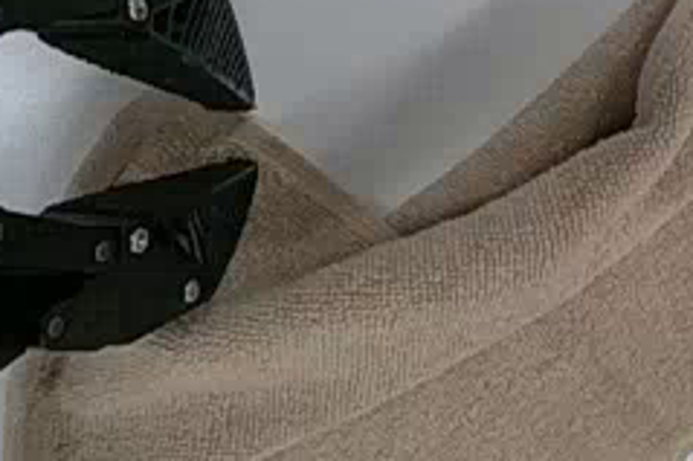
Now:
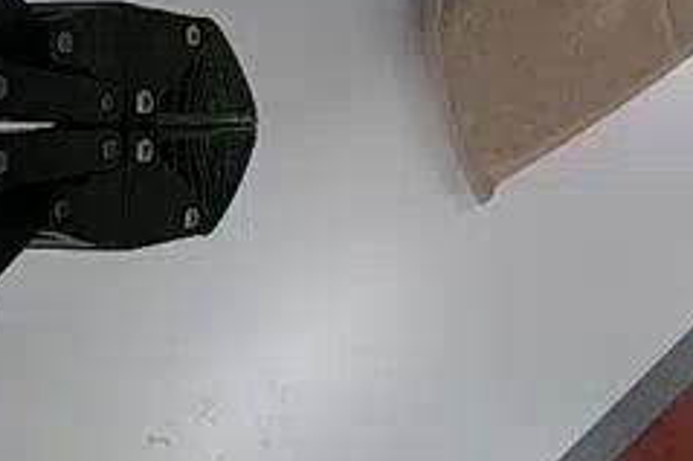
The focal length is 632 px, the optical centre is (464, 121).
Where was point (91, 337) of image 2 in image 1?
out of view
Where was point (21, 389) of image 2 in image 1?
out of view
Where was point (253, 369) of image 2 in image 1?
out of view
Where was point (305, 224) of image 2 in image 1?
out of view
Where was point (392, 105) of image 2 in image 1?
out of view
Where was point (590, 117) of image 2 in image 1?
out of view
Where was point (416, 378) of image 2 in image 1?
out of view
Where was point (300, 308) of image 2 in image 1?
out of view
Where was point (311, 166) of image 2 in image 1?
out of view
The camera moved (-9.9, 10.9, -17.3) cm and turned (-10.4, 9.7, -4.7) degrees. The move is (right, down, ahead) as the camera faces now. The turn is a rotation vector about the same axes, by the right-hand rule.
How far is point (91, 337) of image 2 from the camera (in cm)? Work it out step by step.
In image 1: out of view, so can't triangulate
Depth ~ 35.2 cm
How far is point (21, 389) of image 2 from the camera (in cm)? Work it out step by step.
In image 1: out of view, so can't triangulate
Depth ~ 34.5 cm
